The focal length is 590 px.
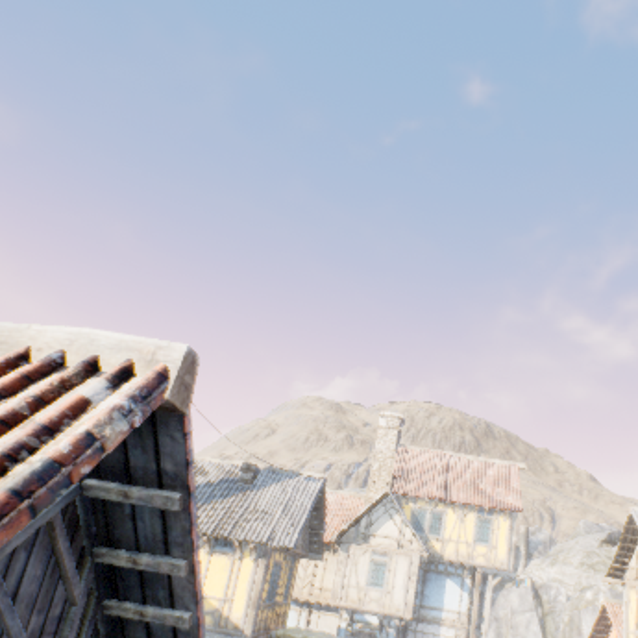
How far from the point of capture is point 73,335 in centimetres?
335

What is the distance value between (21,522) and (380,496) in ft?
94.2

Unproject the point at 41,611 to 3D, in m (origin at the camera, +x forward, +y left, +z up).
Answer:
(3.39, 1.53, -1.67)

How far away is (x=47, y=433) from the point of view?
2.56 m

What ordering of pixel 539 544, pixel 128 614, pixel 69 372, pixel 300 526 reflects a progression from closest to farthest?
1. pixel 69 372
2. pixel 128 614
3. pixel 300 526
4. pixel 539 544

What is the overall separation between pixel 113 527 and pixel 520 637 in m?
65.1

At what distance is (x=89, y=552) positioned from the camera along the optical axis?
12.3 feet

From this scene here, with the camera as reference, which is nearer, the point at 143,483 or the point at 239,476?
the point at 143,483

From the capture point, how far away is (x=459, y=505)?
29343 millimetres

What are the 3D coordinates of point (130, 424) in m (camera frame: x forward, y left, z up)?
(2.77, 0.83, -0.50)

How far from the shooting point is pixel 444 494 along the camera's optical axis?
97.0 feet

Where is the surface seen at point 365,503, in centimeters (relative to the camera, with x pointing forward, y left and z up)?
(3186, -269, -1050)

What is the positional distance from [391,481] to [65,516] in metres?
30.2

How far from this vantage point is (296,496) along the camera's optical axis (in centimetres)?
2184

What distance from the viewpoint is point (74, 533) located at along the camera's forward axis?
364 centimetres

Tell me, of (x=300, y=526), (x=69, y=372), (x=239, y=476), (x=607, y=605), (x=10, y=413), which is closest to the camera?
(x=10, y=413)

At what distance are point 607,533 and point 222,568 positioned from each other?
61641mm

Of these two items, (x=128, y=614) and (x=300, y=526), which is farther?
(x=300, y=526)

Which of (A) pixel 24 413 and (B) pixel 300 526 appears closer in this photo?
(A) pixel 24 413

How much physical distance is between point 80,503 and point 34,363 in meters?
1.01

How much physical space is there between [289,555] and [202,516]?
14.2 feet

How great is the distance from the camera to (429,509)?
1160 inches

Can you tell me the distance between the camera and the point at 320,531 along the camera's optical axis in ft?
79.7
